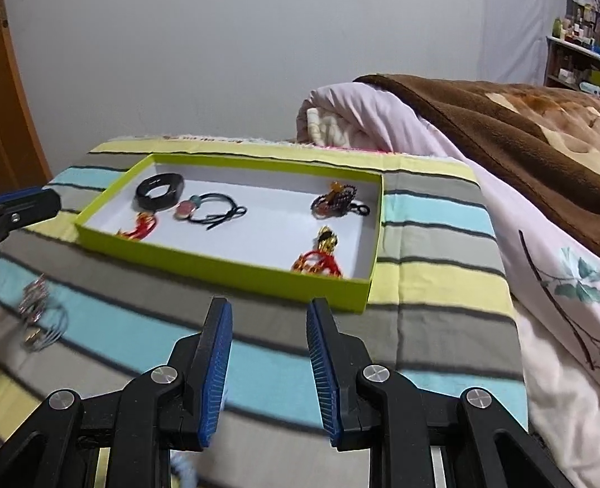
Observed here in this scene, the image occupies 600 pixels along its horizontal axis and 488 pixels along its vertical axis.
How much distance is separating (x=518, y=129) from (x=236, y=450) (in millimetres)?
645

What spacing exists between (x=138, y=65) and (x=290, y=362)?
1266 mm

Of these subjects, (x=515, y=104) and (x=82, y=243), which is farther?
(x=515, y=104)

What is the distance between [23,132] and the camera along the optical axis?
0.76 m

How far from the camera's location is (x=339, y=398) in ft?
0.25

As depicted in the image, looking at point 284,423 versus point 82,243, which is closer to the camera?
point 284,423

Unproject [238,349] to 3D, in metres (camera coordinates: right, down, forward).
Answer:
(-0.041, 0.072, 0.224)

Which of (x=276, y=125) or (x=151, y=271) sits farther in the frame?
(x=276, y=125)

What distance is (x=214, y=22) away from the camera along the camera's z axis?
1.04m

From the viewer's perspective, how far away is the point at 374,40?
125.7 cm

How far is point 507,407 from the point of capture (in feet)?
0.58

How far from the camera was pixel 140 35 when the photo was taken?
984 mm

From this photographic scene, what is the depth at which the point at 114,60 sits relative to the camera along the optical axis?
100.7 centimetres

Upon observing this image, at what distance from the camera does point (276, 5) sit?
1.07 meters

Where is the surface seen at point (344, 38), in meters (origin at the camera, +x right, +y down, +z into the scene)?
(0.202, -0.837, 1.221)

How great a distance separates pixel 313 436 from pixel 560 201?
0.53 metres

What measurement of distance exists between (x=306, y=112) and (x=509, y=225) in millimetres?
543
